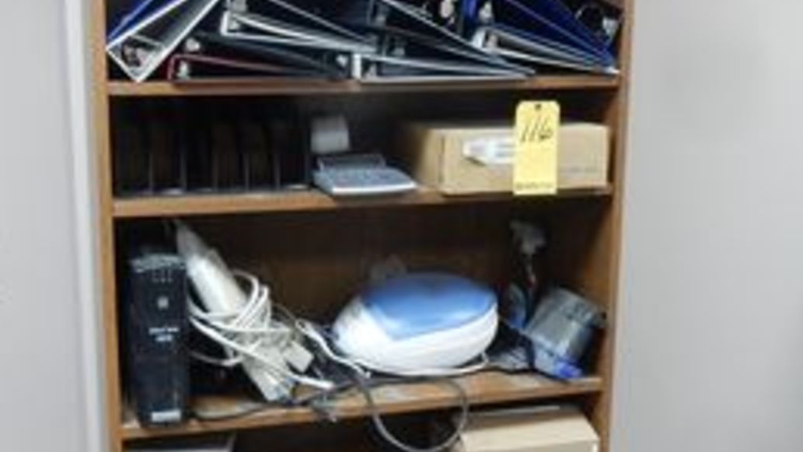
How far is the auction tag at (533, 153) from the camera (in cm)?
158.7
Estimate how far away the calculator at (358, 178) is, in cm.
158.1
